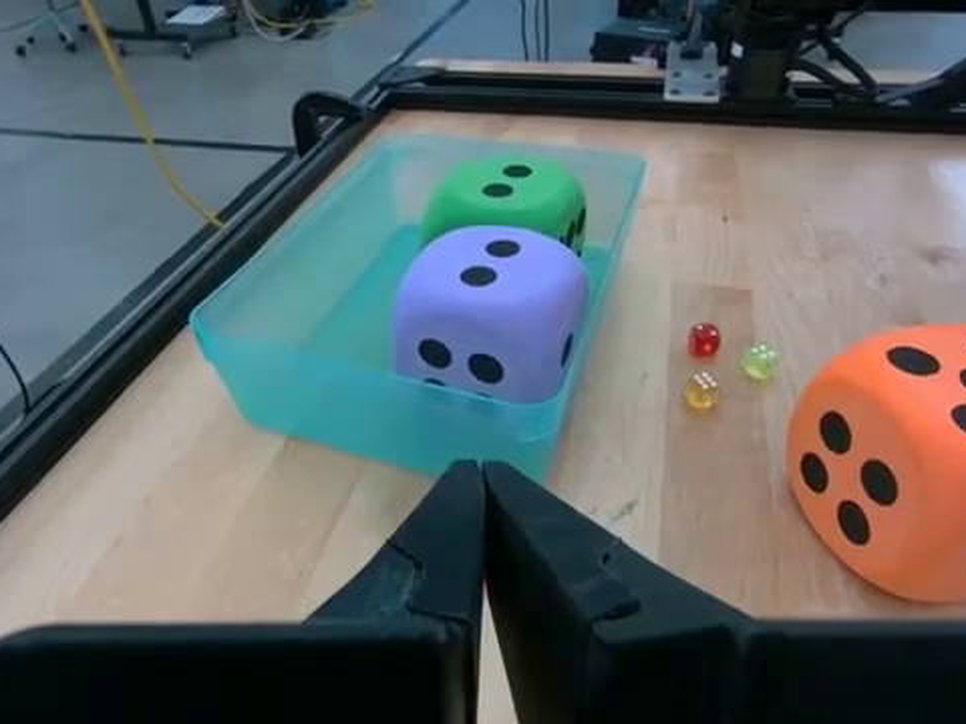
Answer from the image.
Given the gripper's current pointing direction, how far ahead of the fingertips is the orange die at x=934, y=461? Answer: around 9.5 centimeters
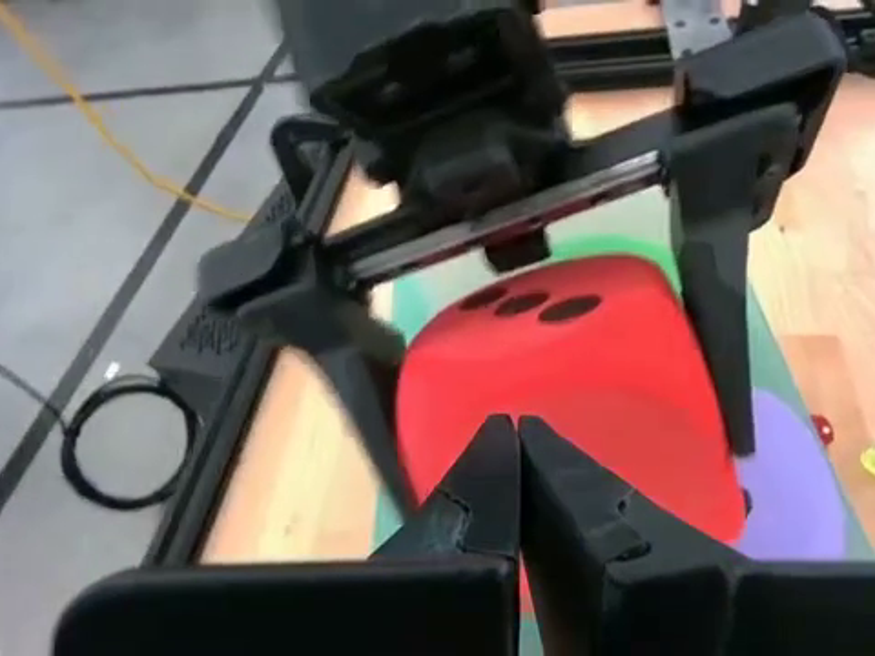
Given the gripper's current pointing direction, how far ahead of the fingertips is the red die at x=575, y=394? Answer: around 2.7 centimeters
